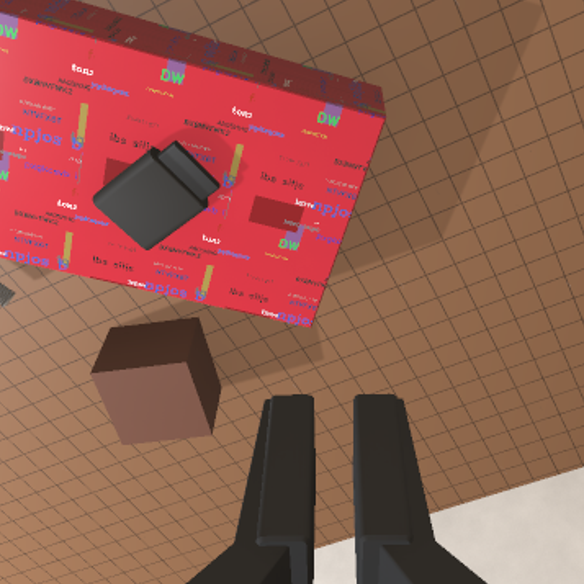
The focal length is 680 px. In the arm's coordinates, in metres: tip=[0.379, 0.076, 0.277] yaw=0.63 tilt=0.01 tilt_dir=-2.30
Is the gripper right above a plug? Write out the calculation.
Plug: at (157, 193)
Spot straight below the gripper: (335, 54)
Offset right in the image ≈ -0.077 m
Offset up in the image ≈ -0.046 m
Image right, in the arm's axes = (cos(yaw), sin(yaw)) = (cos(0.63), sin(0.63)) = (0.808, 0.589)
Image up, in the arm's axes = (-sin(yaw), cos(yaw)) = (-0.589, 0.808)
Move = offset right * image right + offset up * image up = -0.077 * (0.808, 0.589) + (-0.046) * (-0.589, 0.808) = (-0.035, -0.083) m
Target = tip + move = (0.379, 0.076) + (-0.035, -0.083) = (0.344, -0.007) m
Distance to move = sqrt((-0.035)^2 + (-0.083)^2) = 0.090 m
Lined up (within 0.02 m)? 0.090 >= 0.02, so no
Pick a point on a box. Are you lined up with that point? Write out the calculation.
Box: at (130, 95)
Spot straight below the gripper: (335, 54)
Offset right in the image ≈ -0.084 m
Offset up in the image ≈ -0.005 m
Image right, in the arm's axes = (cos(yaw), sin(yaw)) = (cos(0.63), sin(0.63)) = (0.808, 0.589)
Image up, in the arm's axes = (-sin(yaw), cos(yaw)) = (-0.589, 0.808)
Move = offset right * image right + offset up * image up = -0.084 * (0.808, 0.589) + (-0.005) * (-0.589, 0.808) = (-0.065, -0.054) m
Target = tip + move = (0.379, 0.076) + (-0.065, -0.054) = (0.314, 0.022) m
Distance to move = sqrt((-0.065)^2 + (-0.054)^2) = 0.085 m
Lined up (within 0.02 m)? 0.085 >= 0.02, so no
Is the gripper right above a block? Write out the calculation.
Block: at (157, 381)
Spot straight below the gripper: (335, 54)
Offset right in the image ≈ -0.096 m
Offset up in the image ≈ -0.167 m
Image right, in the arm's axes = (cos(yaw), sin(yaw)) = (cos(0.63), sin(0.63)) = (0.808, 0.589)
Image up, in the arm's axes = (-sin(yaw), cos(yaw)) = (-0.589, 0.808)
Move = offset right * image right + offset up * image up = -0.096 * (0.808, 0.589) + (-0.167) * (-0.589, 0.808) = (0.021, -0.191) m
Target = tip + move = (0.379, 0.076) + (0.021, -0.191) = (0.400, -0.115) m
Distance to move = sqrt(0.021^2 + (-0.191)^2) = 0.192 m
Lined up (within 0.02 m)? 0.192 >= 0.02, so no
